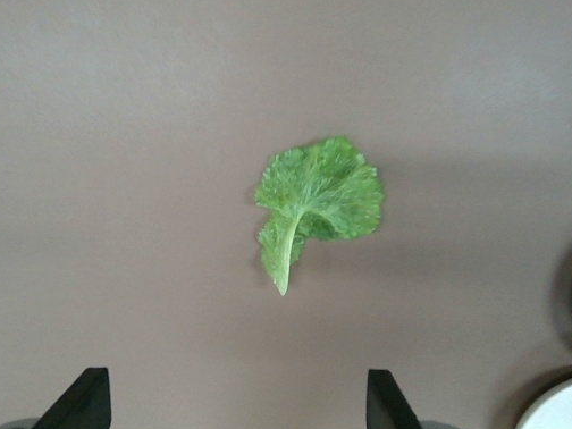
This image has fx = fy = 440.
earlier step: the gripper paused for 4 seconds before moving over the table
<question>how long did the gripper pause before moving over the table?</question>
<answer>4 seconds</answer>
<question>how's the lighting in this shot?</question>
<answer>it's a bit dim but even enough to see things, with soft shadows.</answer>
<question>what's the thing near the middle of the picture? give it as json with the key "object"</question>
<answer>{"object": "leaf"}</answer>
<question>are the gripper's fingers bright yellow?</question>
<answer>no, they're black</answer>
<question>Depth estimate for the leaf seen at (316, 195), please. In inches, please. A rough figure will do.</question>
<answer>18</answer>
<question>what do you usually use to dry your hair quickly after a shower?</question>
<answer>a hair dryer</answer>
